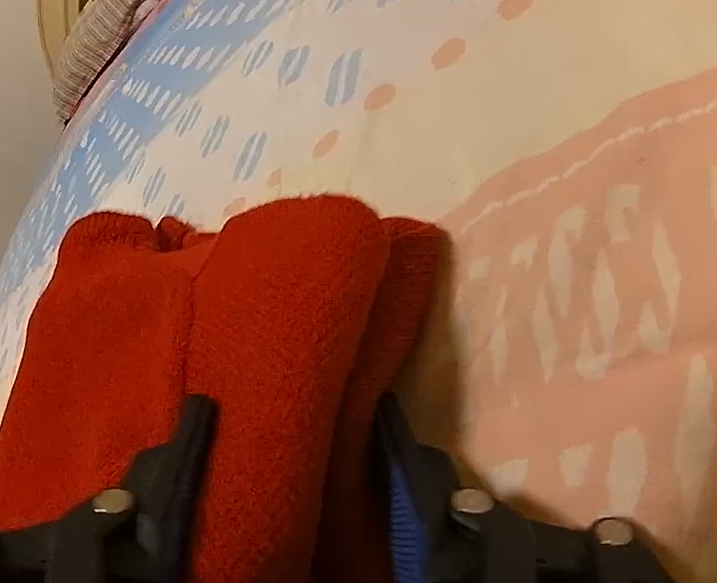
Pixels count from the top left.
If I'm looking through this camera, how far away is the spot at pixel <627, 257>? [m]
about 0.096 metres
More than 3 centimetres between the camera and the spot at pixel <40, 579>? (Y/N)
Y
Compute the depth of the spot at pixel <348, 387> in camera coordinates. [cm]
about 10.9 centimetres
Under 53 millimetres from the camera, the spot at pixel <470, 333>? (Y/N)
N
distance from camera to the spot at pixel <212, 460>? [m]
about 0.088 metres
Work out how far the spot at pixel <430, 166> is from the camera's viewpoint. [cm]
about 14.9 centimetres
